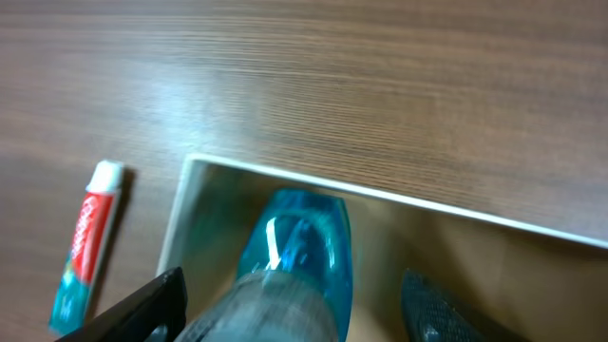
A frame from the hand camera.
Q1. Report the distance the toothpaste tube lies ahead of the fingertips along the gripper's heading. Use cm. Round it. Leave out the unit.
A1. 11

Q2. how far sideways is the toothpaste tube from the tool tip
Use cm. Round it.
A2. left by 17

